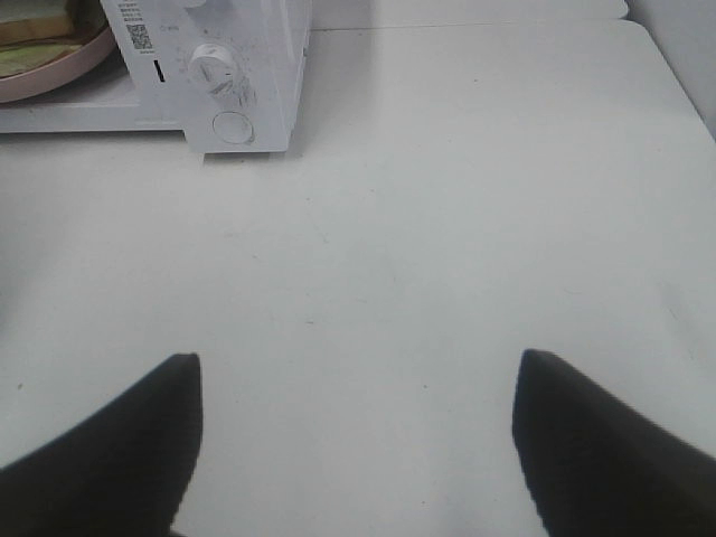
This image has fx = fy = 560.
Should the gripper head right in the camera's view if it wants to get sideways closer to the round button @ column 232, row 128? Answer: No.
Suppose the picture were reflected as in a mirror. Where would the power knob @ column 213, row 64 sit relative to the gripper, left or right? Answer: Right.
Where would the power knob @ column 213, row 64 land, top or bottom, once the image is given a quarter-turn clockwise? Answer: Top.
